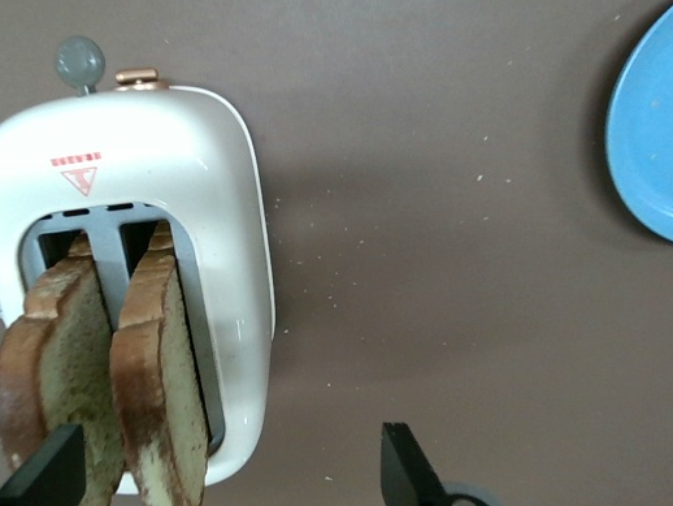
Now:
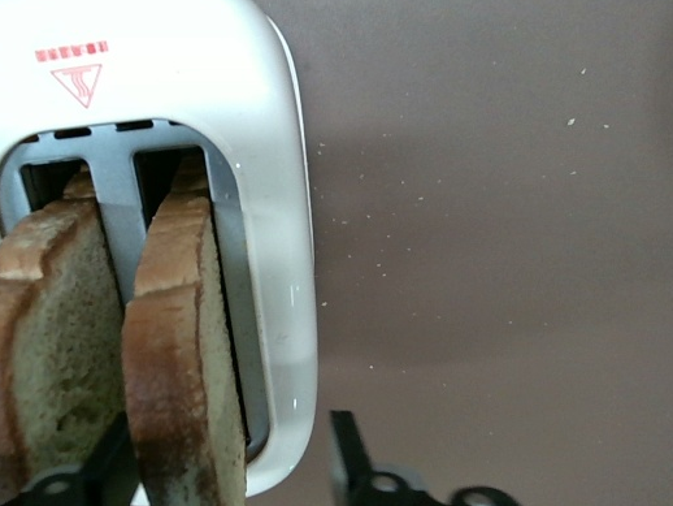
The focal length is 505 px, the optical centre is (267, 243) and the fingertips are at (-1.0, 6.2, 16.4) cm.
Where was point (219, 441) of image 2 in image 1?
[177, 428]
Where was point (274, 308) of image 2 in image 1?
[224, 335]
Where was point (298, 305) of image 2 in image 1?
[243, 332]
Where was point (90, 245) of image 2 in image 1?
[89, 291]
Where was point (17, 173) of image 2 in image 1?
[36, 240]
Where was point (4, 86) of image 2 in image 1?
[28, 183]
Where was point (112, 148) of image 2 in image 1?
[104, 223]
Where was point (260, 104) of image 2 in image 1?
[208, 191]
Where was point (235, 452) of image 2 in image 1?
[196, 442]
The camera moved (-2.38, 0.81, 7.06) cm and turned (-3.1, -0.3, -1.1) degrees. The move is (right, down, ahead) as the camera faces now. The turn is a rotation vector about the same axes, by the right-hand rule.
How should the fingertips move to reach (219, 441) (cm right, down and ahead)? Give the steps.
Same point in image 1: (177, 428)
Lens distortion: small
Corrected for the turn = (177, 428) rotated by (3.1, 0.3, 1.1) degrees = (178, 396)
Parallax in y = 396 - 441 = -45 px
Pixels from centre = 396 - 243 = 153 px
Depth = (focal length * move down - pixels from centre * move ahead) / parallax = (505 * 0.81 - 153 * 7.06) / (-45) = (409.05 - 1080.18) / (-45) = -671.13 / (-45) = 14.9 cm
Right of the camera = (x - centre x) * depth / focal length = (219 - 267) * 14.9 / 505 = -1.4 cm
Down from the camera = (y - centre y) * depth / focal length = (441 - 243) * 14.9 / 505 = 5.8 cm
From the fingertips = (right, down, depth) - fingertips = (-1.4, 5.8, 14.9) - (-1.0, 6.2, 16.4) = (-0.4, -0.4, -1.5) cm
Between the fingers? yes
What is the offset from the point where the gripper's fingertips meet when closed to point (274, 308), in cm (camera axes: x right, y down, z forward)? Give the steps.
Same point in image 1: (224, 335)
Lens distortion: small
Corrected for the turn = (224, 335) rotated by (3.1, 0.3, 1.1) degrees = (226, 306)
Parallax in x = 226 - 274 = -48 px
Pixels from centre = 226 - 267 = -41 px
Depth = (focal length * move right - pixels from centre * move ahead) / parallax = (505 * (-2.38) - (-41) * 7.06) / (-48) = (-1201.9 - (-289.46)) / (-48) = -912.44 / (-48) = 19.0 cm
Right of the camera = (x - centre x) * depth / focal length = (274 - 267) * 19.0 / 505 = 0.3 cm
Down from the camera = (y - centre y) * depth / focal length = (308 - 243) * 19.0 / 505 = 2.4 cm
From the fingertips = (right, down, depth) - fingertips = (0.3, 2.4, 19.0) - (-1.0, 6.2, 16.4) = (1.3, -3.8, 2.6) cm
Between the fingers? no
